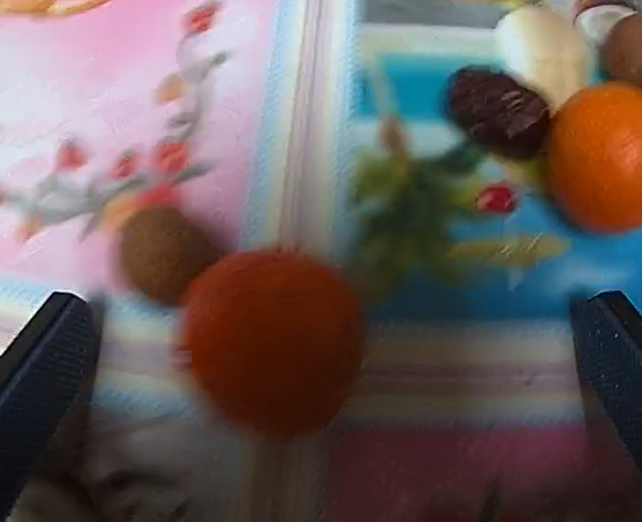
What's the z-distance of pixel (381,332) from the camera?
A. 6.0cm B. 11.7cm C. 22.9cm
B. 11.7cm
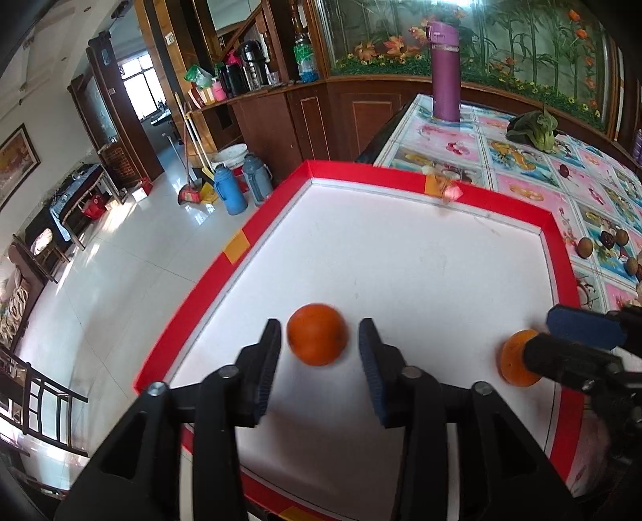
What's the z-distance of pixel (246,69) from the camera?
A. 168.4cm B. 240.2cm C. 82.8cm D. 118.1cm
D. 118.1cm
